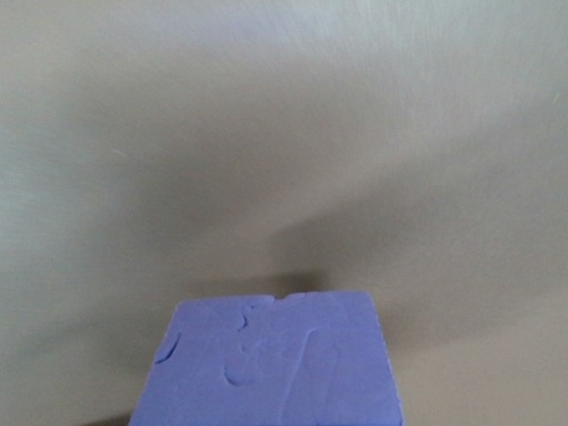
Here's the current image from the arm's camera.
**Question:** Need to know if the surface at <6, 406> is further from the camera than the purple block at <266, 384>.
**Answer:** yes

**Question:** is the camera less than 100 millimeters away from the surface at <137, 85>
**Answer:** no

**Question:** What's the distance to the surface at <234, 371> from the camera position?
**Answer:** I'd estimate 120 millimeters.

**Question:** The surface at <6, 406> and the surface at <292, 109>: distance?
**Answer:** It comes to 183 millimeters.

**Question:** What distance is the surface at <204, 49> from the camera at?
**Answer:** Maybe 174 millimeters.

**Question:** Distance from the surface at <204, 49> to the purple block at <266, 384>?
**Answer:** Somewhere around 118 millimeters.

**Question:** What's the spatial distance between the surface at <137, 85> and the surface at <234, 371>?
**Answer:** I'd say 111 millimeters.

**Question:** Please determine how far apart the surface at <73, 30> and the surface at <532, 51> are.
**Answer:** My estimate is 162 millimeters.

